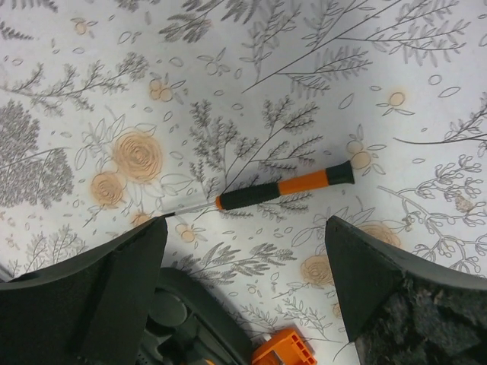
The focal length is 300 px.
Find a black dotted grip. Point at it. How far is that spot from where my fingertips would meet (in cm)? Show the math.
Where the fingertips would meet: pixel (244, 223), depth ≈ 14.9 cm
Black dotted grip: pixel (251, 195), depth ≈ 20.3 cm
Forward = object depth − fingertip depth = 20.3 − 14.9 = 5.4 cm
Right of the fingertips ≈ 0.4 cm
Down from the fingertips ≈ -1.2 cm
Straight-line distance = √(forward² + right² + down²) = √(5.4² + 0.4² + (-1.2)²) = 5.5 cm
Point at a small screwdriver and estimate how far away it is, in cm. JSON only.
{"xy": [340, 174], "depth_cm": 18.5}
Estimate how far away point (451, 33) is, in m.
0.164
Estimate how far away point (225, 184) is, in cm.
21.5
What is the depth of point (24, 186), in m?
0.247
